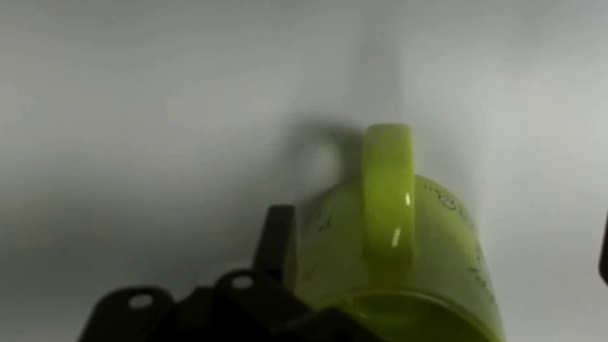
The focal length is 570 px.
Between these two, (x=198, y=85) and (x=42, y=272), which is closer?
(x=198, y=85)

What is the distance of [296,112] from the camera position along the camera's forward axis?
26.4 centimetres

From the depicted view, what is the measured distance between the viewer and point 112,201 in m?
0.297

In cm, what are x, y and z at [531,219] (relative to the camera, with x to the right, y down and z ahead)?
(10.8, 2.3, 26.6)

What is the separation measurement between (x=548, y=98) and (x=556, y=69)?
1.3cm

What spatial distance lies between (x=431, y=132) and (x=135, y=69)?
0.138 meters

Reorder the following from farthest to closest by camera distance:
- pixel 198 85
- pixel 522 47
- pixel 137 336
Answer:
pixel 198 85 > pixel 522 47 > pixel 137 336

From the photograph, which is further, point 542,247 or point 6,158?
point 6,158

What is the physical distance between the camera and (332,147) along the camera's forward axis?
0.877 feet

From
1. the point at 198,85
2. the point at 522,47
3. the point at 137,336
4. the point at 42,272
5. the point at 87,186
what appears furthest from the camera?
the point at 42,272

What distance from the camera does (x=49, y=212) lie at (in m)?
0.305

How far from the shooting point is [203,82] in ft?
0.869

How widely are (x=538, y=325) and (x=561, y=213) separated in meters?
0.065

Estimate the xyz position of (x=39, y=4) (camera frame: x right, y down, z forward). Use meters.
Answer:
(-0.117, -0.074, 0.262)

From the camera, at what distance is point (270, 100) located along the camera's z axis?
0.863 feet

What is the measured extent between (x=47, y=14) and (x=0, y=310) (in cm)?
17.3

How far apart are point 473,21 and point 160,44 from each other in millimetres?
138

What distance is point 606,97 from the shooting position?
0.783 ft

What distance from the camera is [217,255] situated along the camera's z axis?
30.0 cm

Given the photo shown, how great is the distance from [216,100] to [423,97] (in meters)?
0.095

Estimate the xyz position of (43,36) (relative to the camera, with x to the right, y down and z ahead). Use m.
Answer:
(-0.117, -0.061, 0.268)

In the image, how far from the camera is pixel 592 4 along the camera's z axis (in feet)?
0.739
